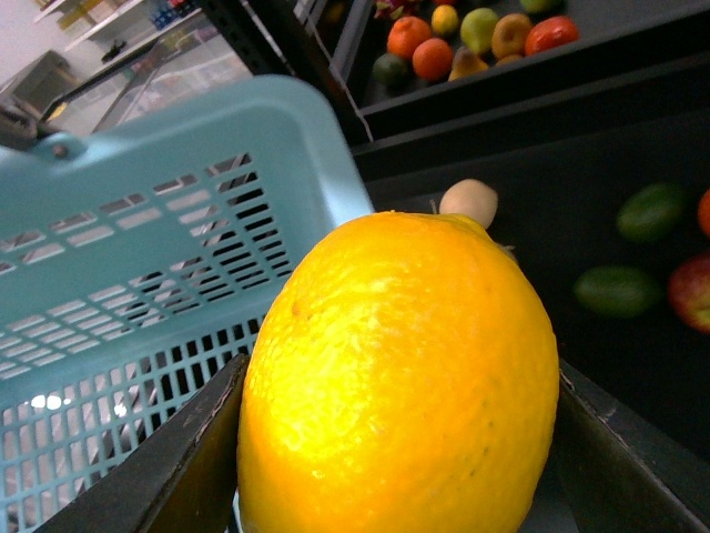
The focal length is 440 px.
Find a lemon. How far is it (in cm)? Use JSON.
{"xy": [399, 379], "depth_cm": 6.6}
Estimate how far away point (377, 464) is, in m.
0.063
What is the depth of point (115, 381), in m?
0.351
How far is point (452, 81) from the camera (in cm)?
79.1
